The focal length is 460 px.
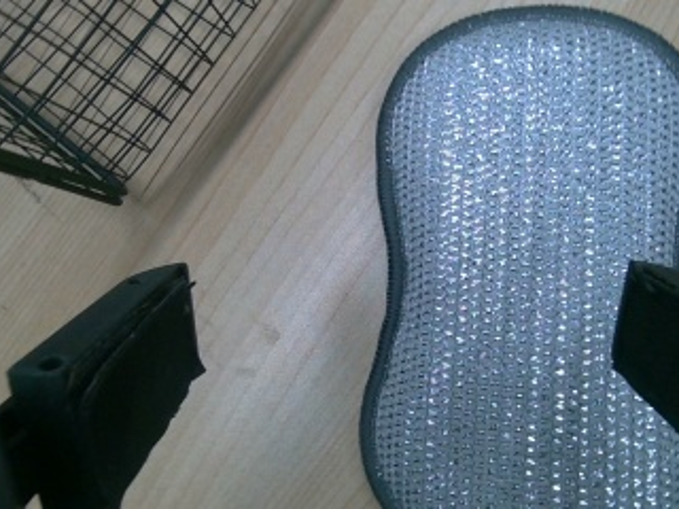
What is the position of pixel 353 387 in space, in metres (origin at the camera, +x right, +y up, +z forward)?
(0.005, -0.047, 0.162)

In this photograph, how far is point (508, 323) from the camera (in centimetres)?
14.3

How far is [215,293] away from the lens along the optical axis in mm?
174

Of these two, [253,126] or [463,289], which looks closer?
[463,289]

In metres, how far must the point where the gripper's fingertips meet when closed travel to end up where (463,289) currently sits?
0.043

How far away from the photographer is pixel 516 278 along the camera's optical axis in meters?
0.143

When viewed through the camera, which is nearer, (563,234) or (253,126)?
(563,234)

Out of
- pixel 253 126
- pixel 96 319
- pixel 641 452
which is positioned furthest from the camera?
pixel 253 126

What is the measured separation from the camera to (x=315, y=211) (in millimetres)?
168

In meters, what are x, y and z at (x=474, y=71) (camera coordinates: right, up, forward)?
(0.044, 0.060, 0.148)

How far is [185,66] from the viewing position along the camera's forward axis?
17.9 centimetres

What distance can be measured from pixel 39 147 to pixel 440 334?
0.547ft

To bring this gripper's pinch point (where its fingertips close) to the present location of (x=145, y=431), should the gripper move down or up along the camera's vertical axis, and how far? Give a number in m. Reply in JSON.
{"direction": "down", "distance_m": 0.020}

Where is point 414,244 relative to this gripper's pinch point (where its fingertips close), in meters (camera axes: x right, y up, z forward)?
(0.011, 0.011, 0.038)

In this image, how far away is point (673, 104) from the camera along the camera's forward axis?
13.9 centimetres

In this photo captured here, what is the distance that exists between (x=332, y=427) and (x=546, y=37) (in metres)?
0.149

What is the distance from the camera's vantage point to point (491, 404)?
0.143 m

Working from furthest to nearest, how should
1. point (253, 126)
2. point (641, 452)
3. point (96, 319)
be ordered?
point (253, 126)
point (641, 452)
point (96, 319)

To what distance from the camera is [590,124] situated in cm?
14.2

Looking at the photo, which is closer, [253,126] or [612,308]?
[612,308]

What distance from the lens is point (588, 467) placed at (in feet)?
0.444

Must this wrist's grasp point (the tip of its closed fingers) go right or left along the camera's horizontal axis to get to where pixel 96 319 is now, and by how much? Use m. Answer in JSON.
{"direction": "left", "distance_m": 0.049}

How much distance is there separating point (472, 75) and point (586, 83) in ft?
0.118

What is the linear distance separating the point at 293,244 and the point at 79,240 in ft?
0.292

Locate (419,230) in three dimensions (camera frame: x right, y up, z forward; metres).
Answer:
(0.026, 0.008, 0.150)

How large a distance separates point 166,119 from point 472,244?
125 mm

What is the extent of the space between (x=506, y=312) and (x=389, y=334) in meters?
0.038
